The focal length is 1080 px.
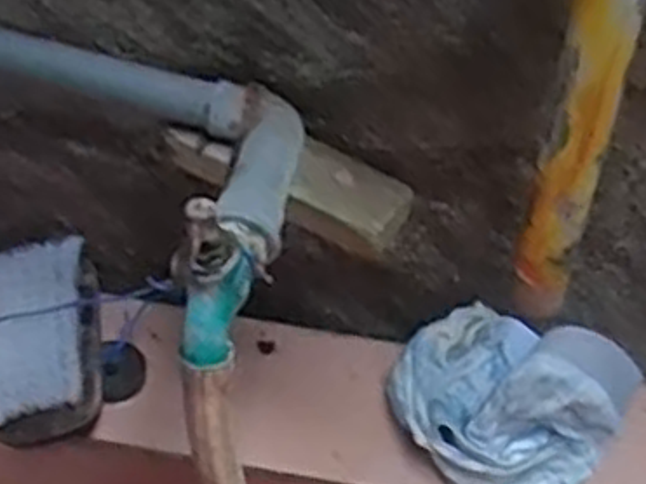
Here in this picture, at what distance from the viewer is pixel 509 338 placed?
0.606 meters

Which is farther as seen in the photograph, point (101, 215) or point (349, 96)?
point (101, 215)

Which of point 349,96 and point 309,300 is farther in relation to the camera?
point 309,300

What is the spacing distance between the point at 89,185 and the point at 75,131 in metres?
0.034

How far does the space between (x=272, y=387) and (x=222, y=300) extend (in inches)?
8.85

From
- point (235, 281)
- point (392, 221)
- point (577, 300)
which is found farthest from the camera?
point (577, 300)

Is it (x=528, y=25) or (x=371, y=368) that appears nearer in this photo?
(x=528, y=25)

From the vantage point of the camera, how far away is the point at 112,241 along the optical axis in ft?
2.156

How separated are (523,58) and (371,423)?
0.217 m

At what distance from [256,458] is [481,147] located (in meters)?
0.210

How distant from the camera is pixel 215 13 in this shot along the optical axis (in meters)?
0.515

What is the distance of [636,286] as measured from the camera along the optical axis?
0.599m

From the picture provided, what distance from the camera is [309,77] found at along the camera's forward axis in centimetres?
52.6

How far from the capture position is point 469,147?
0.553 meters

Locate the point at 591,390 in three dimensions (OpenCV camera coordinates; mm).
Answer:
(137, 76, 549)

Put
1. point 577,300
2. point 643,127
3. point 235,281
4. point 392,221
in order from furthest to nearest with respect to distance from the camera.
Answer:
point 577,300
point 643,127
point 392,221
point 235,281

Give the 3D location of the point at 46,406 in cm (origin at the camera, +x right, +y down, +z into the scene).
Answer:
(-14.6, 8.7, 56.6)

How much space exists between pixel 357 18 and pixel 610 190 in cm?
16.2

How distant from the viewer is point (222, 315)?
416 millimetres

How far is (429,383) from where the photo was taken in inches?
23.24

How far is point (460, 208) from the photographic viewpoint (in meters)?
0.584

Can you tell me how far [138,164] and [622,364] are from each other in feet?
0.946

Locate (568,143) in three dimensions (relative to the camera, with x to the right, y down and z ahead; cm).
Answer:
(9.6, -3.8, 42.3)
